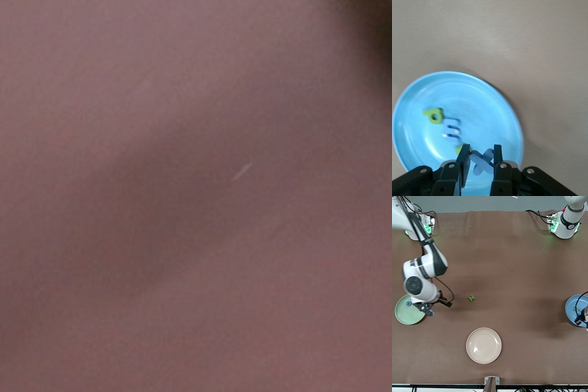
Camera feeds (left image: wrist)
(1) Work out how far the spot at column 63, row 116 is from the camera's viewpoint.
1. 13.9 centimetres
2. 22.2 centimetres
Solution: 2
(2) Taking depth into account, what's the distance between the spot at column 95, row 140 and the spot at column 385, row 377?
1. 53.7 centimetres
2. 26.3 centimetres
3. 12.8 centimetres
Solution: 3
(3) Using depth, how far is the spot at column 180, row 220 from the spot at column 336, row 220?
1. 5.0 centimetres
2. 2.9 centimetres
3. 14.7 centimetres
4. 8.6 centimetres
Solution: 1
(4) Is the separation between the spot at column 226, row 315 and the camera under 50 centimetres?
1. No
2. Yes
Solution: 2
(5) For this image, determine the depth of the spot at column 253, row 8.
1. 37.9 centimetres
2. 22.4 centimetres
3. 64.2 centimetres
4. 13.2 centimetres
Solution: 2
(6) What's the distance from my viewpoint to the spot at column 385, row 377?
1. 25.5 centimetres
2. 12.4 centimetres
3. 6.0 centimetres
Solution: 1
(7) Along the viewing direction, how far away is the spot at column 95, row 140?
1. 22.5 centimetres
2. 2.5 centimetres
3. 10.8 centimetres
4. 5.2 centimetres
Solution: 1
